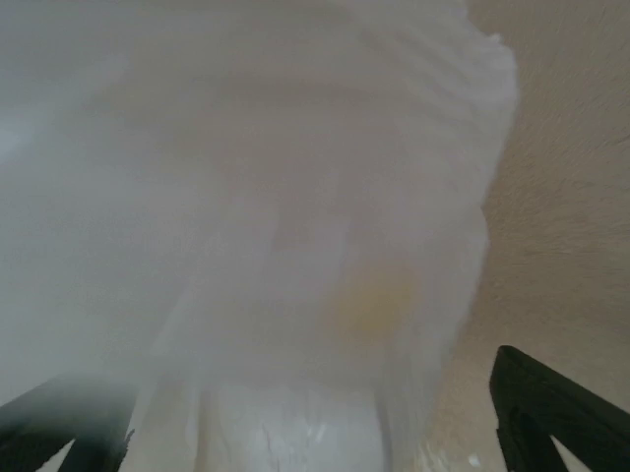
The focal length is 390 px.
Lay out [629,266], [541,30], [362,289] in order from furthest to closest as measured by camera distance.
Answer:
[362,289]
[541,30]
[629,266]

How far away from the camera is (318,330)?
17.8 cm

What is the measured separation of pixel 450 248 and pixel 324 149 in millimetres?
77

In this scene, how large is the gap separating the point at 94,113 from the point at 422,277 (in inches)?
7.83

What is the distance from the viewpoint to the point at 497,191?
140 mm

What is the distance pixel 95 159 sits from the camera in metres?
0.213

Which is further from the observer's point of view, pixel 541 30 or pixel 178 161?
pixel 178 161

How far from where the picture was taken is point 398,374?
6.31 inches

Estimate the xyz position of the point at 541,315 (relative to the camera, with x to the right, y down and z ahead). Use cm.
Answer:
(7.4, 2.6, 12.5)

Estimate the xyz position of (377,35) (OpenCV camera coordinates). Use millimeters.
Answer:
(31, -95, 185)

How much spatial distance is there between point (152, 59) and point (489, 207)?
19.1cm

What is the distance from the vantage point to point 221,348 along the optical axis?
18.7 cm

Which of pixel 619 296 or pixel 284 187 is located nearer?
pixel 619 296

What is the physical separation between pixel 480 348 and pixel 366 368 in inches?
2.03

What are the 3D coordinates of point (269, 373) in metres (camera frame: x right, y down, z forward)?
(-0.020, 0.066, 0.182)

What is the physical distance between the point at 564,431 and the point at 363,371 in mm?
105

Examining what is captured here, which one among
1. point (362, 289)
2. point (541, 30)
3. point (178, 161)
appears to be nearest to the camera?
point (541, 30)

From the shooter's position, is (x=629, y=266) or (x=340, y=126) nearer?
(x=629, y=266)

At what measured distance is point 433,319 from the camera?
0.512ft

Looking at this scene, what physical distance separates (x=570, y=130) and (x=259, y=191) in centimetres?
13.1

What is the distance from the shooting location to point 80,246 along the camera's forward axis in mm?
206

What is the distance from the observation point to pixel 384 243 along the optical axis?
172mm

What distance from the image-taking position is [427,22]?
0.550 ft
